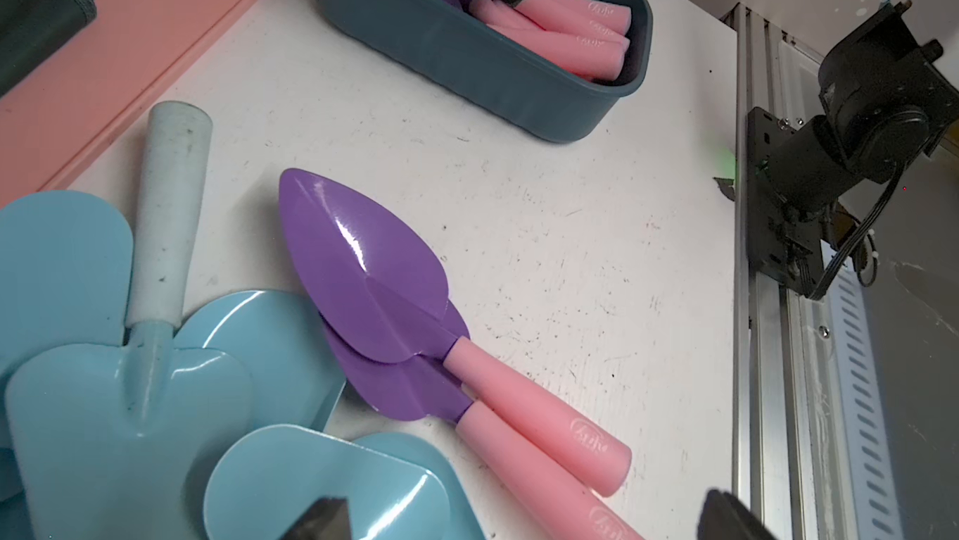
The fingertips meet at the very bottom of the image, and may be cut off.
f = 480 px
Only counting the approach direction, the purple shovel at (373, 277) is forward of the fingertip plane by 5.5 inches.
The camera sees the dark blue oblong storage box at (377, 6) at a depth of 11.6 inches.
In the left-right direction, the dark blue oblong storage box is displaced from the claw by 3.6 inches left.
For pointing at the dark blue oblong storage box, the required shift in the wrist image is up.
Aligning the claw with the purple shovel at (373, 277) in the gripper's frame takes 3.0 inches left and 1.2 inches down.
